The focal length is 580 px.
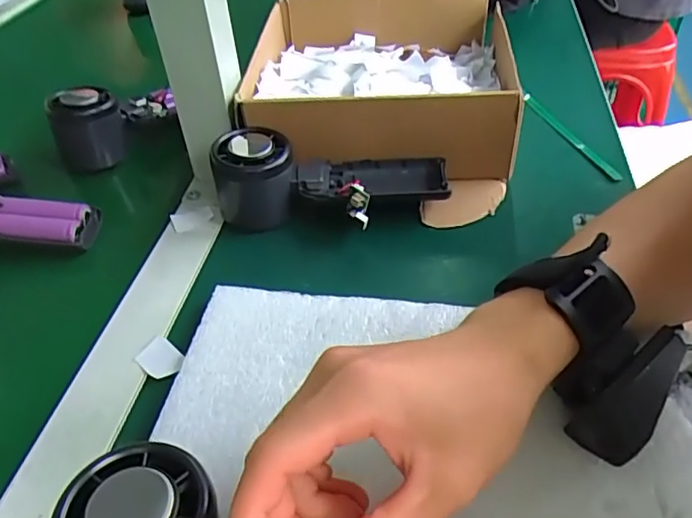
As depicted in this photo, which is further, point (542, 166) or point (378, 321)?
point (542, 166)

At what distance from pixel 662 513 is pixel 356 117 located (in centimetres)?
29.2

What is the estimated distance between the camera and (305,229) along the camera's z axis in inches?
16.12

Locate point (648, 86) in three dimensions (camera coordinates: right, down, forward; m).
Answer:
(0.708, -0.403, 1.347)

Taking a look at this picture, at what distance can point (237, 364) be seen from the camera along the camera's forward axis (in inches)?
12.41

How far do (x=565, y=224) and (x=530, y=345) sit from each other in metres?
0.19

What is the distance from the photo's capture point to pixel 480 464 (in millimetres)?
205

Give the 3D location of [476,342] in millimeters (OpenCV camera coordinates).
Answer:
(54, 35, 239)

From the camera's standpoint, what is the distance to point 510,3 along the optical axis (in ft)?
2.30

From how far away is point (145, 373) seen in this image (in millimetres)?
323

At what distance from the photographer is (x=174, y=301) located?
0.37 m

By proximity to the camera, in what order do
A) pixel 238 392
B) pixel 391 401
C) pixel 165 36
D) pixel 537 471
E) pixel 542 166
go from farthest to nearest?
1. pixel 542 166
2. pixel 165 36
3. pixel 238 392
4. pixel 537 471
5. pixel 391 401

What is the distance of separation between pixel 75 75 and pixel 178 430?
491mm

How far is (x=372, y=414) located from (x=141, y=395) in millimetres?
171

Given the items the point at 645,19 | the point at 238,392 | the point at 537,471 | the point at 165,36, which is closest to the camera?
the point at 537,471

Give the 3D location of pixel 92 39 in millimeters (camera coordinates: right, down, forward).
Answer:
(-262, -227, 594)

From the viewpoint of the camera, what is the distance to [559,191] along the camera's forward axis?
42.9 centimetres

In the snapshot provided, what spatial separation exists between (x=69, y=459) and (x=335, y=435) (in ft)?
0.55

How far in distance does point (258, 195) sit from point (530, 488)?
9.55 inches

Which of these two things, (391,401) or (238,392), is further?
(238,392)

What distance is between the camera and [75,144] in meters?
0.48

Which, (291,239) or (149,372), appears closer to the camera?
(149,372)

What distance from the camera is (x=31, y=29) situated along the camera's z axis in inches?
23.22
